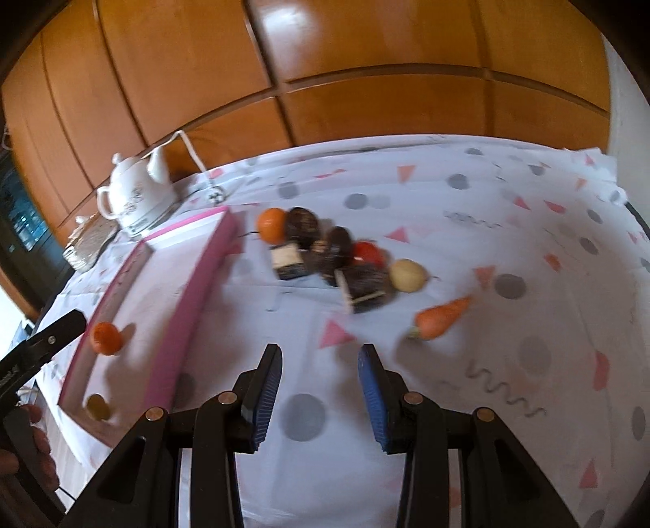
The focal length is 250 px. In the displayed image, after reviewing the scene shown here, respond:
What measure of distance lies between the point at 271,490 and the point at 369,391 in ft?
0.30

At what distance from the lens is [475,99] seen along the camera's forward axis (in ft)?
0.94

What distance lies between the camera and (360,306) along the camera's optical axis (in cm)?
17.2

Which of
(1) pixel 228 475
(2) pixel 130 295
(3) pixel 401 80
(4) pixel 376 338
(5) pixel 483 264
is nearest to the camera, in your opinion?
(1) pixel 228 475

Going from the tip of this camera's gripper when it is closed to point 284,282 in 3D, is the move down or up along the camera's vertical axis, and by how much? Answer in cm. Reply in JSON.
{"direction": "up", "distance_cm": 3.7}

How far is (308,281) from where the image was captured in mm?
220

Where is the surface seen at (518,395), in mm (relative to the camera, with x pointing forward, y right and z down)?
(109, 126, 71)

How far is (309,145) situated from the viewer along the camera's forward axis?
1.331 feet

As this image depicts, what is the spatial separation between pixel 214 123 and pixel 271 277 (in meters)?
0.41

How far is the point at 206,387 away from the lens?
16.2 centimetres

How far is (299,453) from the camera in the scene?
0.398 ft

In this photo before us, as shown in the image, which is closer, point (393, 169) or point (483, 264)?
point (483, 264)

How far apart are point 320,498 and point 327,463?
22 millimetres

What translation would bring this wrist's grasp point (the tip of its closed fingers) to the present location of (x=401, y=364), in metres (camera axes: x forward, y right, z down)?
(0.021, 0.052, 0.015)

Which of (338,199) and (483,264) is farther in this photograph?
(338,199)

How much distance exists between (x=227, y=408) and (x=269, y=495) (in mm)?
88

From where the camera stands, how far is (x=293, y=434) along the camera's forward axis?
131 millimetres

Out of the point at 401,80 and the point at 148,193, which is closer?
the point at 401,80

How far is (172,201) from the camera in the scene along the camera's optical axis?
0.46m

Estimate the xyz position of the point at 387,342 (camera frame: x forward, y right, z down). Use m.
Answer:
(0.163, 0.046, 0.040)

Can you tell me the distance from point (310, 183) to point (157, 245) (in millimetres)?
262

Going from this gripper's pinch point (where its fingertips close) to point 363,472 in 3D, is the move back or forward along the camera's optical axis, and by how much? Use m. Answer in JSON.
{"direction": "back", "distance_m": 0.022}

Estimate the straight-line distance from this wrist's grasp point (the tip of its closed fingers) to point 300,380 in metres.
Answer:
0.04

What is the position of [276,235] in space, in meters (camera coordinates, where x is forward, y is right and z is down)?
(0.251, -0.044, -0.049)

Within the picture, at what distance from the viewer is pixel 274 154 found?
0.42 meters

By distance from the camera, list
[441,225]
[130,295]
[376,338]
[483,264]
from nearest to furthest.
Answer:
[376,338] → [483,264] → [441,225] → [130,295]

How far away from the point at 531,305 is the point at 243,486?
242mm
